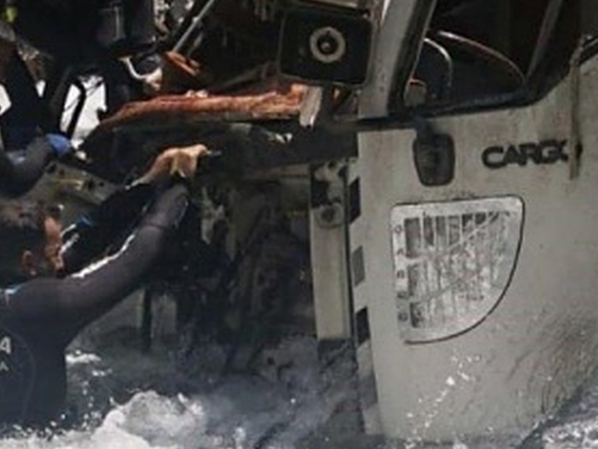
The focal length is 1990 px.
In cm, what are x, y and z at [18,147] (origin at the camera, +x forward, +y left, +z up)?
(708, 100, 27)

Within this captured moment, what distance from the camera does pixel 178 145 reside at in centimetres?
609

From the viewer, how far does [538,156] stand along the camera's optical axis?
179 inches

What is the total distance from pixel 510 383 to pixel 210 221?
5.10 feet

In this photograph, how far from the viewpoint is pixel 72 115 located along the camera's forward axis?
747cm

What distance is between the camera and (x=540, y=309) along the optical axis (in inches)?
181

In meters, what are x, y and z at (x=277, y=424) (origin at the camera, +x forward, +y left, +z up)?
(5.59, 0.06, -0.56)

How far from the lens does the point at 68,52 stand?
7.32 m

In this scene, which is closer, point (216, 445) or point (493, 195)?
point (493, 195)

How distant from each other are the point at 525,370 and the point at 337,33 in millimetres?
897

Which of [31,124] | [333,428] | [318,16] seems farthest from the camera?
[31,124]

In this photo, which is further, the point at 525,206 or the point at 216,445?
the point at 216,445

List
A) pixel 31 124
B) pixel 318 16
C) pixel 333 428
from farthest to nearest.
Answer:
pixel 31 124, pixel 333 428, pixel 318 16

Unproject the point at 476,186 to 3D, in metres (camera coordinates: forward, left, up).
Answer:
(4.64, -0.41, 0.09)

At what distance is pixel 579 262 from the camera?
4538 millimetres

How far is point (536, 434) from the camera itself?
4.62 meters

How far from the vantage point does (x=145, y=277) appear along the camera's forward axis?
230 inches

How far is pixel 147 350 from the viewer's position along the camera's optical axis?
6.31 meters

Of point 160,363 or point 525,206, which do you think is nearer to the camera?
point 525,206

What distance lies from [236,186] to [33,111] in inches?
63.4

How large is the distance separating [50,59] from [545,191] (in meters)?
3.22

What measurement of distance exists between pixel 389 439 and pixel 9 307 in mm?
1340

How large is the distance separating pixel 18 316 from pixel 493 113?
5.65 feet
